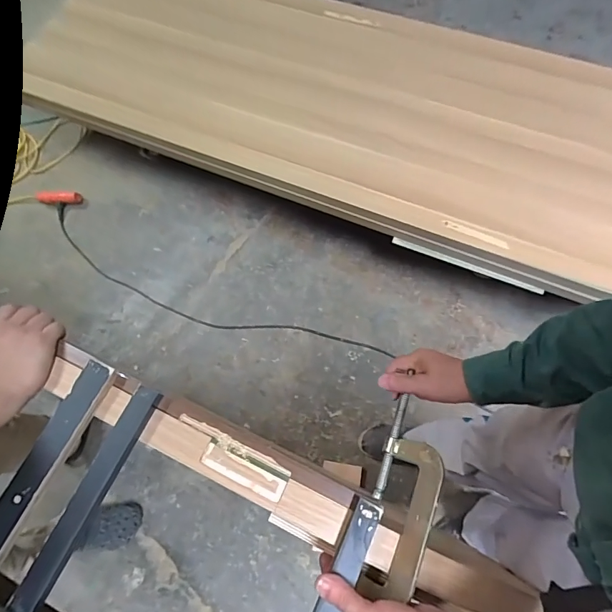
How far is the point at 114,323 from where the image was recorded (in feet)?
4.438

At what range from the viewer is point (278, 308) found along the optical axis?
1374 millimetres

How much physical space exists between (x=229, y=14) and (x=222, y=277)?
2.940 feet

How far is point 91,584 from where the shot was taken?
108.6cm

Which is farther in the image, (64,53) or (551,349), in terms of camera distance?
(64,53)

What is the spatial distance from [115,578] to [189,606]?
0.708 ft

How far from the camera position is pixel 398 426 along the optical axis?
1.682 ft

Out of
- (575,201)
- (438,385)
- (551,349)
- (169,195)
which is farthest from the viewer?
(169,195)

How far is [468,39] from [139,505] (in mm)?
1694

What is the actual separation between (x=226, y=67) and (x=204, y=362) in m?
0.957

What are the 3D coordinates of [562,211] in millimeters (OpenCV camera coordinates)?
(691, -253, 1099)

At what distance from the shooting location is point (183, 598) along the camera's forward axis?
1.081 m

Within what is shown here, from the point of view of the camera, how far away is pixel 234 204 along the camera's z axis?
152.1 cm

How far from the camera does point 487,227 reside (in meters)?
1.114

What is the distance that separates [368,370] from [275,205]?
0.688 meters

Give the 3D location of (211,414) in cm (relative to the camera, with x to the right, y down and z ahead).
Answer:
(-28.2, 32.3, 121.5)

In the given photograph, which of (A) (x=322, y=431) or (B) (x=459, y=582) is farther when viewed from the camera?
(A) (x=322, y=431)

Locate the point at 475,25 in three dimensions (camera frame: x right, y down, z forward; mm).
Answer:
(772, -1281, 1861)

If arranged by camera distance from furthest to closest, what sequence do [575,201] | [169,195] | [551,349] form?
[169,195], [575,201], [551,349]

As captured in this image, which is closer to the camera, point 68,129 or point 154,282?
point 154,282

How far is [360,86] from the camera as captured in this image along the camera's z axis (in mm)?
1318

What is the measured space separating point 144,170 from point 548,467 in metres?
1.535

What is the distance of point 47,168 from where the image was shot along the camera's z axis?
5.015 feet
